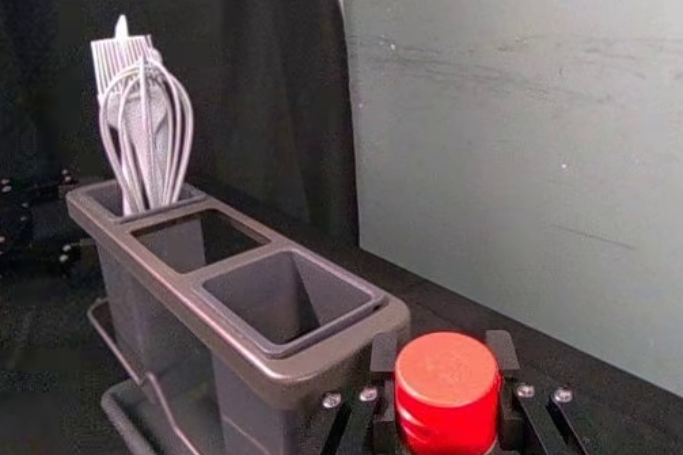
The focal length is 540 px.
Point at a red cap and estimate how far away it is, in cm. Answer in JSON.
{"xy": [447, 371], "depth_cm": 13.4}
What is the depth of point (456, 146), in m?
0.84
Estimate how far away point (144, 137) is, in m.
0.30
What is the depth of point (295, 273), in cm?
24.3
